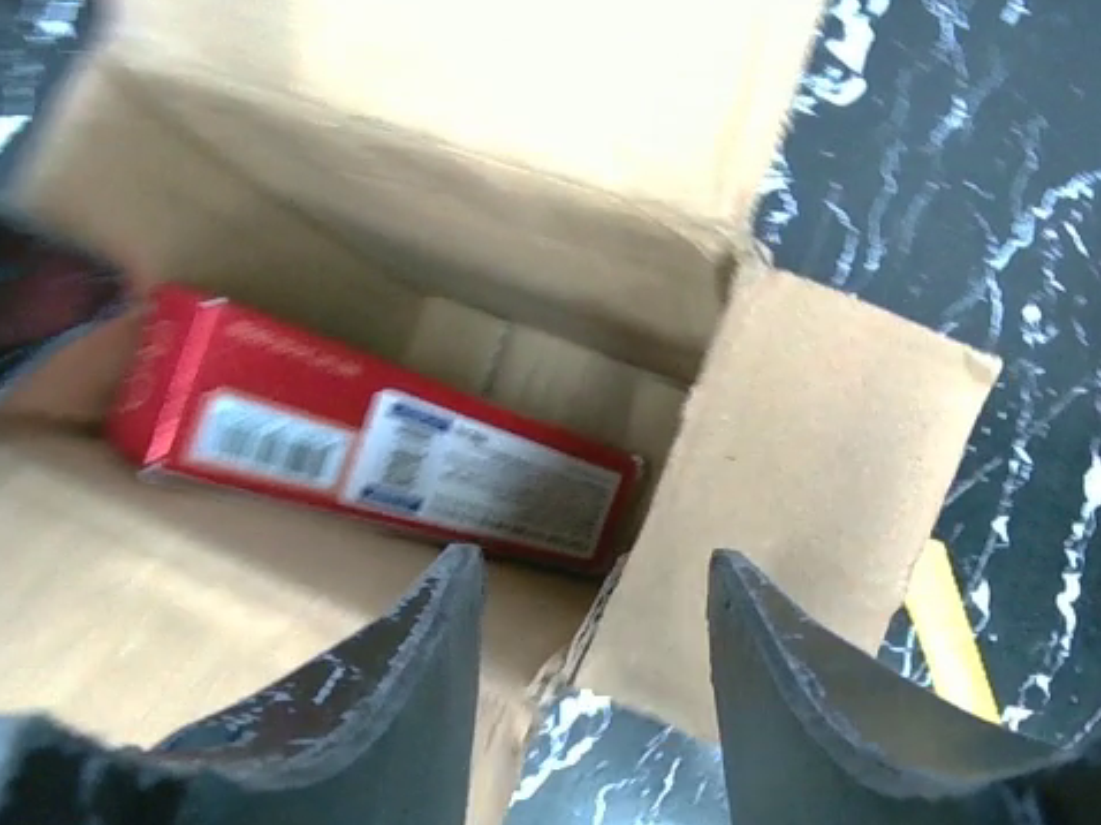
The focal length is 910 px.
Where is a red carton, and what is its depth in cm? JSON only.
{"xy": [238, 399], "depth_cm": 24.2}
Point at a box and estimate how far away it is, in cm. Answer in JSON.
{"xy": [339, 118], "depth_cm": 20.4}
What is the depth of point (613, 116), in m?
0.201
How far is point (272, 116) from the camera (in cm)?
21.1
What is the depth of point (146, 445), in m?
0.234
